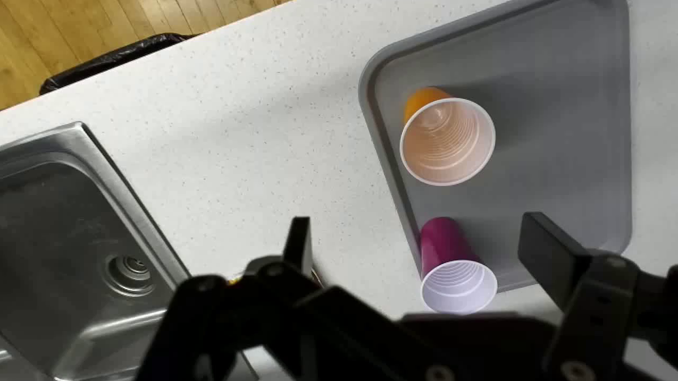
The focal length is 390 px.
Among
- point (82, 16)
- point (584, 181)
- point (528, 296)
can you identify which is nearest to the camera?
point (584, 181)

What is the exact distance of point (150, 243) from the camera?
23.69 inches

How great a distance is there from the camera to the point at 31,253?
735 mm

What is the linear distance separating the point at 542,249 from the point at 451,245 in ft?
1.24

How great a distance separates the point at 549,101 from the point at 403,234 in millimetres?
261

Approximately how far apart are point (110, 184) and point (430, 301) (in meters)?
0.47

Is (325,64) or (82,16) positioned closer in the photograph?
(325,64)

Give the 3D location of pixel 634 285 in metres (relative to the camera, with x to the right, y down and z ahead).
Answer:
(0.082, 0.026, 0.107)

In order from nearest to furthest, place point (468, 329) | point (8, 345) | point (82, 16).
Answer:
1. point (468, 329)
2. point (8, 345)
3. point (82, 16)

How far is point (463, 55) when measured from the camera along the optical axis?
0.46 metres

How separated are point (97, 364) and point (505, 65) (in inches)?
34.95

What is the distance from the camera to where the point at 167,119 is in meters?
0.51

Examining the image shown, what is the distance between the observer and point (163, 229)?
1.945 feet

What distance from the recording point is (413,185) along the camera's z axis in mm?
540

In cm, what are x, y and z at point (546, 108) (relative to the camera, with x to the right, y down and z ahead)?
(25.8, -10.2, 48.5)

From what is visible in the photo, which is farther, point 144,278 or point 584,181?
point 144,278

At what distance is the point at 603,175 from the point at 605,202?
0.04 meters

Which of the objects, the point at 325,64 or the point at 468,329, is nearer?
the point at 468,329

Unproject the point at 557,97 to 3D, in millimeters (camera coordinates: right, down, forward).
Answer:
(268, -114, 478)

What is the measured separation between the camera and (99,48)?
53.38 inches

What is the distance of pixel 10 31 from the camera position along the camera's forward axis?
1.33 metres

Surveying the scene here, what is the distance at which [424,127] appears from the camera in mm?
487

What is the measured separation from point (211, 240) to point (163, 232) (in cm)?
7.3
